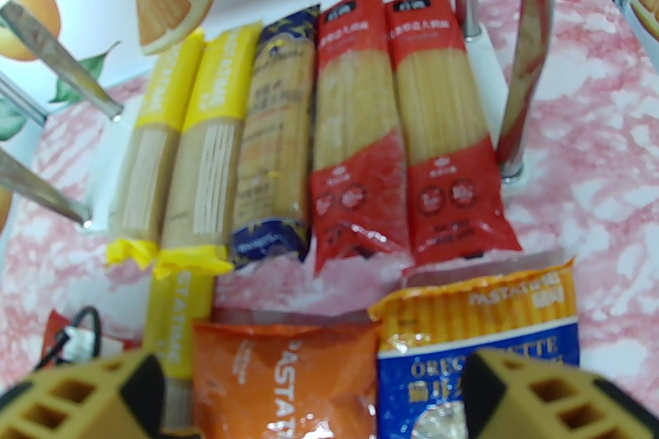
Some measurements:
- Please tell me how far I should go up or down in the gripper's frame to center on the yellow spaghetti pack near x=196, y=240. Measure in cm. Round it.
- down 10 centimeters
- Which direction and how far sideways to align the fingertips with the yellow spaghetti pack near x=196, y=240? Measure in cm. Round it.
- left 10 centimeters
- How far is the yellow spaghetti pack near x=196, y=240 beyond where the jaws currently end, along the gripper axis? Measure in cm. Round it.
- 20 centimeters
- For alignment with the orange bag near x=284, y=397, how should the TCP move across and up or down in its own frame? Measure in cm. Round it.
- left 2 centimeters, down 19 centimeters
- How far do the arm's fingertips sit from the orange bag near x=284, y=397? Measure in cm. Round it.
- 22 centimeters
